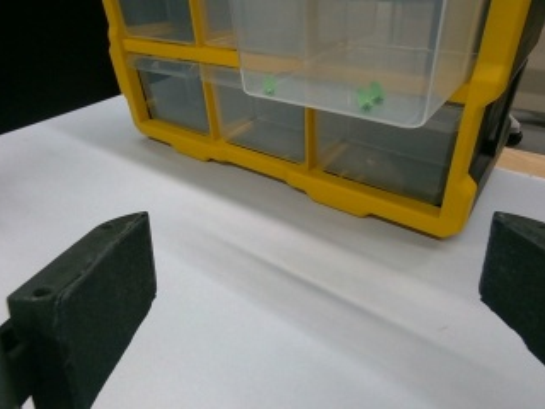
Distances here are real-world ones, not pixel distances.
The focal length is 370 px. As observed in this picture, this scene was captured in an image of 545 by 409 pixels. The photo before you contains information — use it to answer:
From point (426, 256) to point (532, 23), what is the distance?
0.535ft

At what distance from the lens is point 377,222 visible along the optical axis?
0.305m

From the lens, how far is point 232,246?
295 millimetres

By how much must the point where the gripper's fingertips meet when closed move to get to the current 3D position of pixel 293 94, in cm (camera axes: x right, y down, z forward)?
(0.0, -6.8, 9.5)

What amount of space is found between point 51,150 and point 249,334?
15.40 inches

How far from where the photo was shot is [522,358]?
0.196 m

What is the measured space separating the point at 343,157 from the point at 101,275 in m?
0.262

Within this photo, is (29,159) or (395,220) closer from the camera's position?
(395,220)

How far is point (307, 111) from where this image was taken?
0.305m

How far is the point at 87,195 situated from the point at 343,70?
30.0cm

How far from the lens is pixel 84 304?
0.222 feet

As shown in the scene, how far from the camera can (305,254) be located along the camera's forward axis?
0.917 ft

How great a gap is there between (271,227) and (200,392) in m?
0.144

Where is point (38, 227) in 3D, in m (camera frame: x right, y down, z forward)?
(-0.210, 0.021, 0.337)

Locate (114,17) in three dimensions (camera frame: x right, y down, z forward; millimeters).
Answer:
(-168, -200, 399)

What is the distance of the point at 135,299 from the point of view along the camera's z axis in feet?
0.280

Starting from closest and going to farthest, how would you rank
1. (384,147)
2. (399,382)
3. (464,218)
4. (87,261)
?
1. (87,261)
2. (399,382)
3. (464,218)
4. (384,147)

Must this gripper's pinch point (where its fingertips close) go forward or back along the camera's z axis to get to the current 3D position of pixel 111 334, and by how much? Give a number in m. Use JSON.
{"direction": "back", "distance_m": 0.036}

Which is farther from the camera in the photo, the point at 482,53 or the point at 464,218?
the point at 464,218

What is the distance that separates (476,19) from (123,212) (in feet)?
1.014

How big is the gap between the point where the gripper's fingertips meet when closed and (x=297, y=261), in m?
0.166

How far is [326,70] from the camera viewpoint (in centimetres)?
18.7

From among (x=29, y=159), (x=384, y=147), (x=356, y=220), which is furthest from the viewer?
(x=29, y=159)

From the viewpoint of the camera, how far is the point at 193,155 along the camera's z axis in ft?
1.383

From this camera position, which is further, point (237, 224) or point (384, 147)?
point (237, 224)

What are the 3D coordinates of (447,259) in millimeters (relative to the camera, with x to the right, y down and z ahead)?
(126, 40, 263)

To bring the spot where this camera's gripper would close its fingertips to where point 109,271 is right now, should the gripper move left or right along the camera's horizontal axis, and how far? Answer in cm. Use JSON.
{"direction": "left", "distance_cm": 4.5}
